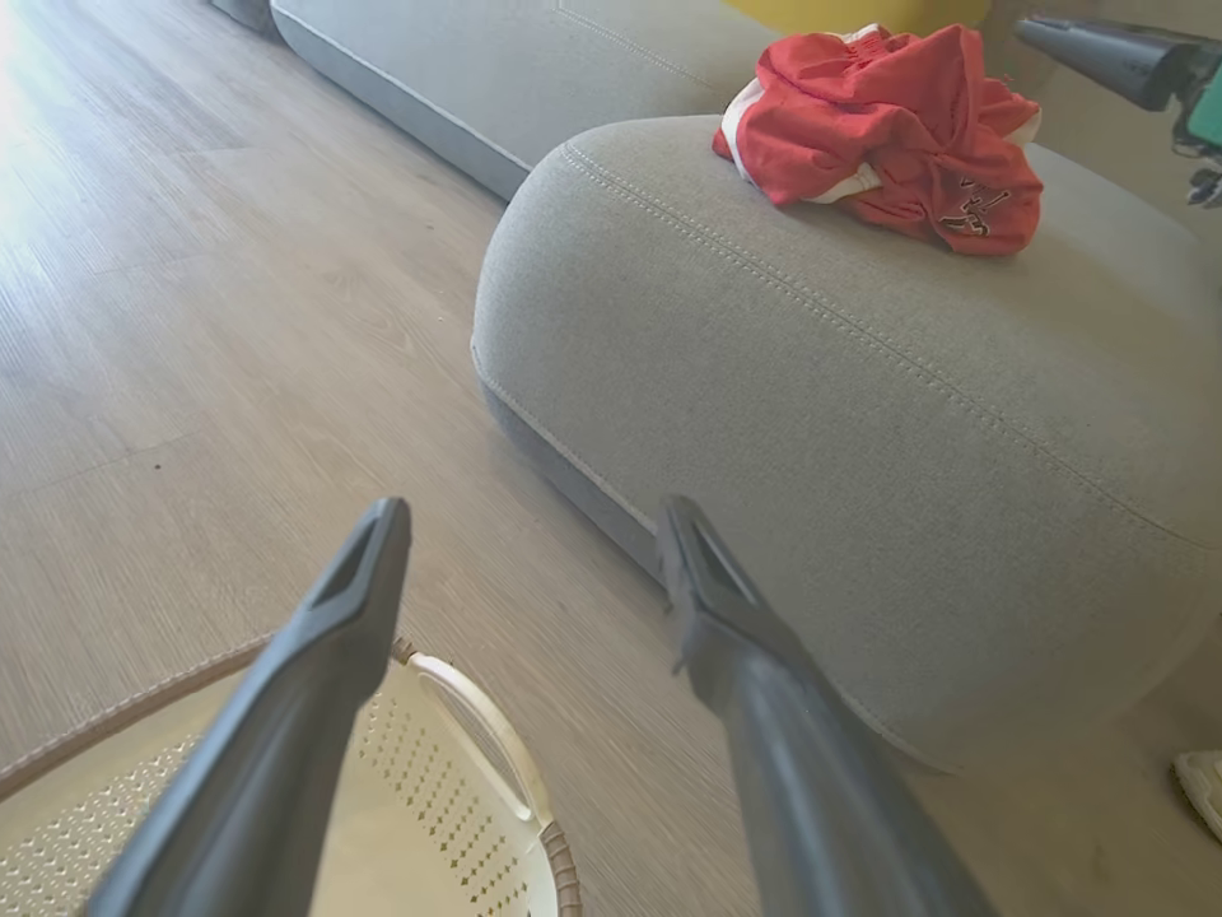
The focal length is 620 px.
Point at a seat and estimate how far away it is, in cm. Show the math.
Location: (824, 447)
Opposite edges: (556, 146), (1217, 612)
Span in the image = √((1217 - 556)² + (612 - 146)²) = 809 px
Physical span ≈ 51.3 cm
Distance = focal length × physical span / span in the image = 620 × 51.3 / 809 = 39.3 cm
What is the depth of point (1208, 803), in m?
0.581
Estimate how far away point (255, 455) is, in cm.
61.5
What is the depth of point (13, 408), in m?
0.581
